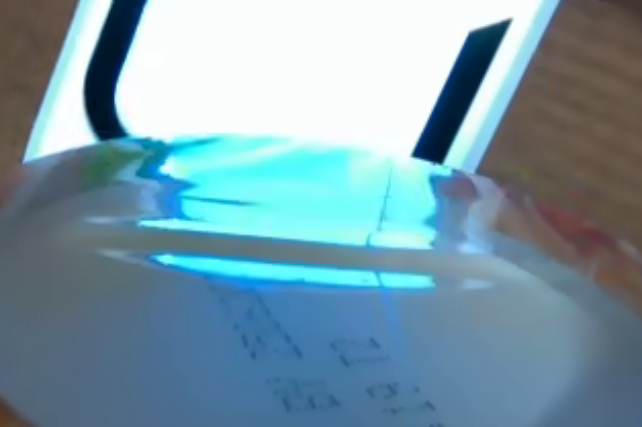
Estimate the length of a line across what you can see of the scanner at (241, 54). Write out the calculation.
True size ≈ 9.4 cm
Opposite edges: (60, 54), (532, 54)
Size in pixels = 532 − 60 = 472 px
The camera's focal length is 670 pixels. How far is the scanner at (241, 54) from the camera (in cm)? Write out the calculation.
Distance from the camera = focal length × true size / size in pixels = 670 × 9.4 / 472 = 13.3 cm
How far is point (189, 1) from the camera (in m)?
0.130
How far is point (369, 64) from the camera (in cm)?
13.0
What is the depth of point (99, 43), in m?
0.133
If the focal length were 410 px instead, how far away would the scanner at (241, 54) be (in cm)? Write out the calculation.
Distance from the camera = focal length × true size / size in pixels = 410 × 9.4 / 472 = 8.2 cm
